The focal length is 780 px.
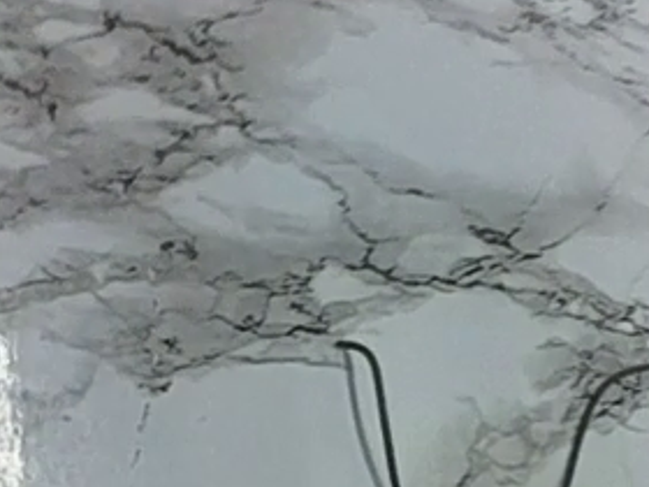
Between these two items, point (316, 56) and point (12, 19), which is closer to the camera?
point (12, 19)

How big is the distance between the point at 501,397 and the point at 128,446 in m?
0.096

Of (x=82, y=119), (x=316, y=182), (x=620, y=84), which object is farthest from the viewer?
(x=620, y=84)

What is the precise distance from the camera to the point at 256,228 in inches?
7.13

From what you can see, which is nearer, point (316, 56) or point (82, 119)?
point (82, 119)

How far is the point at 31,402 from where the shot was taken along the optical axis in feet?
0.478

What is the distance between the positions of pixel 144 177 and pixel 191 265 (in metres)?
0.023

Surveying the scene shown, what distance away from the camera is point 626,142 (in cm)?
25.7

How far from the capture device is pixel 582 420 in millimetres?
203

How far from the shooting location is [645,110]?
0.882ft

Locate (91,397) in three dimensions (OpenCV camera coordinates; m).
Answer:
(-0.047, 0.029, 0.151)

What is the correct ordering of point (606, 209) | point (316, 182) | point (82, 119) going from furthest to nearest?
point (606, 209), point (316, 182), point (82, 119)

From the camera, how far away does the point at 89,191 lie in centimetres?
16.7

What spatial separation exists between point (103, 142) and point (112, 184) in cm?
1.0

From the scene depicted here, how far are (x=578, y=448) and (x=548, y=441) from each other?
11 millimetres

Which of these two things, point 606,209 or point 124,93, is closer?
point 124,93

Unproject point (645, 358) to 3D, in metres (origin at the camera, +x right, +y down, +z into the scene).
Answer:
(0.098, 0.034, 0.223)

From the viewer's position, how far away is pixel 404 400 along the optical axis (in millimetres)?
181

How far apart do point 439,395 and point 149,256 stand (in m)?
0.076

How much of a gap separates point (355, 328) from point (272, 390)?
0.027 meters

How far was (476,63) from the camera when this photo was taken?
235 millimetres

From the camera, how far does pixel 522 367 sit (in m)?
0.200

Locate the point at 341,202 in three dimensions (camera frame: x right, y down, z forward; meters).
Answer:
(0.004, -0.010, 0.194)
